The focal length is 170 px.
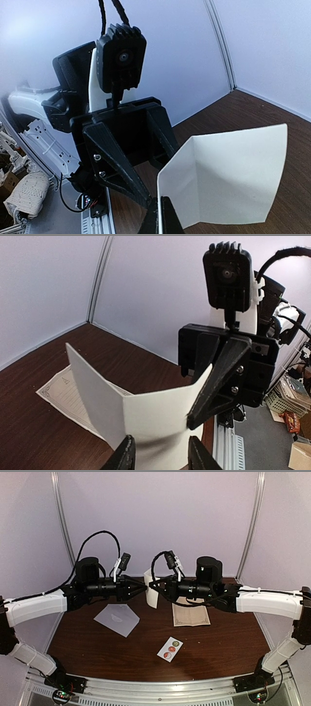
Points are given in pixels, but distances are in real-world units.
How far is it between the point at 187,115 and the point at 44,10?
2.456 feet

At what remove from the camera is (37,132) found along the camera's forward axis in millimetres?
375

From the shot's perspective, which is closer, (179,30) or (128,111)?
(128,111)

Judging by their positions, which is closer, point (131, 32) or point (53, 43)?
point (131, 32)

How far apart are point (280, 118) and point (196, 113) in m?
0.354

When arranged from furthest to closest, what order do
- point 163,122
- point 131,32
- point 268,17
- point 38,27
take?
point 38,27, point 268,17, point 163,122, point 131,32

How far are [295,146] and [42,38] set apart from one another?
0.904 metres

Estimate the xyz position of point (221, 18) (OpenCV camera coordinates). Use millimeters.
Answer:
(282, -429, 608)

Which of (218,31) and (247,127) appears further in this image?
(218,31)

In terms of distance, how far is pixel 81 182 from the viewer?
438mm

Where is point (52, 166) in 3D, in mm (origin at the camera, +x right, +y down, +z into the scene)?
(-500, 240, 650)

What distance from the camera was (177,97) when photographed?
0.724 meters

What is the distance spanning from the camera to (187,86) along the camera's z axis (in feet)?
2.364

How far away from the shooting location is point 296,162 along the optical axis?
1.057 ft

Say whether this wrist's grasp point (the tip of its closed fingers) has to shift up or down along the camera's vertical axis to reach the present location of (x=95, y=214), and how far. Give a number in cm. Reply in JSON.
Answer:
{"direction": "down", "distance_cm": 26.4}

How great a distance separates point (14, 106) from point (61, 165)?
0.218m

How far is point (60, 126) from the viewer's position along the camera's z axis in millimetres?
247

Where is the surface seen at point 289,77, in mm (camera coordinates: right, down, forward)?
(458, -134, 436)

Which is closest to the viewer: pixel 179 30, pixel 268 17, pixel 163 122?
pixel 163 122

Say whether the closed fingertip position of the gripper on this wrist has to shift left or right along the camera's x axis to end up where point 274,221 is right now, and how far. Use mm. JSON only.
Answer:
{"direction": "right", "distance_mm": 253}

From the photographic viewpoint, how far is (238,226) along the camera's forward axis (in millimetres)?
280

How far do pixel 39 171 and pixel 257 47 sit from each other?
113.7cm

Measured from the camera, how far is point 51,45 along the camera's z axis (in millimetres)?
472

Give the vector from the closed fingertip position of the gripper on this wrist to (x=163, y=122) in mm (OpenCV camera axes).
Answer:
(4, -48, 59)

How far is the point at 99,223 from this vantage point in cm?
41.9

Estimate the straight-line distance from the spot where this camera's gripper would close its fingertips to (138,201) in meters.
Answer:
0.025

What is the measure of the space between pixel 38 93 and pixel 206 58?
0.669m
